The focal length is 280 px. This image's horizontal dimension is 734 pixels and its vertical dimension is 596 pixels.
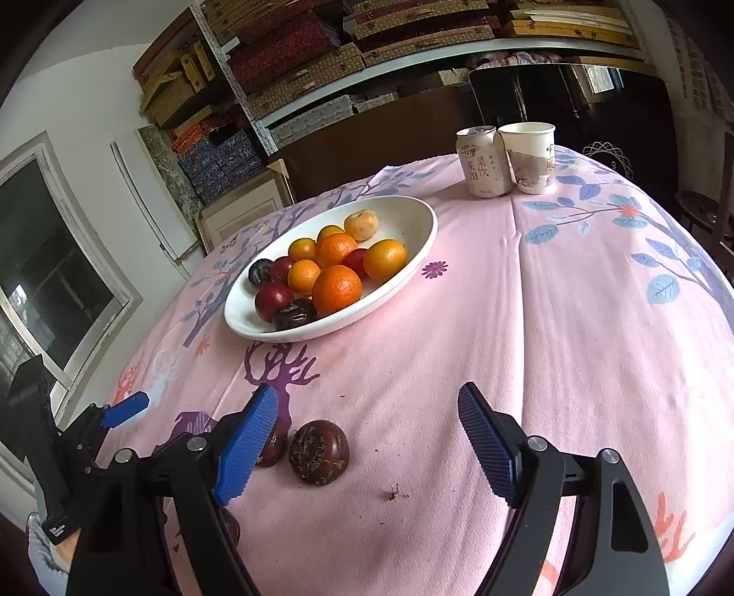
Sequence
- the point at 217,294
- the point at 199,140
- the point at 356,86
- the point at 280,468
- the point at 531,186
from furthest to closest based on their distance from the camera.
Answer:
the point at 199,140
the point at 356,86
the point at 217,294
the point at 531,186
the point at 280,468

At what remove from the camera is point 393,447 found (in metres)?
0.15

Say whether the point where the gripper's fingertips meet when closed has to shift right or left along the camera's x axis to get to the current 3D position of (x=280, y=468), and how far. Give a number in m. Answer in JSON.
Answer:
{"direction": "left", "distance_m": 0.062}

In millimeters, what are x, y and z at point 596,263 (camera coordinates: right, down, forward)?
(185, -40, 172)

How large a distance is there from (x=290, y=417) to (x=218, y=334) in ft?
0.65

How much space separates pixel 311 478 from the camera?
14.0 centimetres

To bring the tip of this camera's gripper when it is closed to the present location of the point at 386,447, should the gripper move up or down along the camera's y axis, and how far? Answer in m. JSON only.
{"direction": "down", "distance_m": 0.044}

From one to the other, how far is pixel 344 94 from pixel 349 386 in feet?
4.21

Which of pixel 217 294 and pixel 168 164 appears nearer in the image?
pixel 217 294

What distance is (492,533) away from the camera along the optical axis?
3.70 inches

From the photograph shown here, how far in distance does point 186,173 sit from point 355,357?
173.2 centimetres

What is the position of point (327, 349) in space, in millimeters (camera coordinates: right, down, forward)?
(-35, 31, 238)

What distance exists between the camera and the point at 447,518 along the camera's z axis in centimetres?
10.9

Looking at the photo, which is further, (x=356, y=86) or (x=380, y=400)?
(x=356, y=86)

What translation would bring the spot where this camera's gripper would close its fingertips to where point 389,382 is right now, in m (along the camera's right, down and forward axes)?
(0.013, 0.011, 0.062)

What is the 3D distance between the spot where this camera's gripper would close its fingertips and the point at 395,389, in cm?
5.9

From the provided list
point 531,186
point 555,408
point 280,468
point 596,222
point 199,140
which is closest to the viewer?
point 555,408

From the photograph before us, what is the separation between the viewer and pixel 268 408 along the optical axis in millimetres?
102

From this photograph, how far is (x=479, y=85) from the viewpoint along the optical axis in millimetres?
690

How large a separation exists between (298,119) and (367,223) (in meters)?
1.07

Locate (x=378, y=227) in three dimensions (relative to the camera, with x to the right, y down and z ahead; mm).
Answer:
(11, -103, 333)

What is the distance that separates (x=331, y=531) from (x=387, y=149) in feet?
3.88

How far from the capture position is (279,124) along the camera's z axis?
1.07 m

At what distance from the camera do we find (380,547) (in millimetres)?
109

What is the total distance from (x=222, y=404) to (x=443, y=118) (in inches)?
44.44

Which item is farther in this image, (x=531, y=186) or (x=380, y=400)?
(x=531, y=186)

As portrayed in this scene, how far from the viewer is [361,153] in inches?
40.86
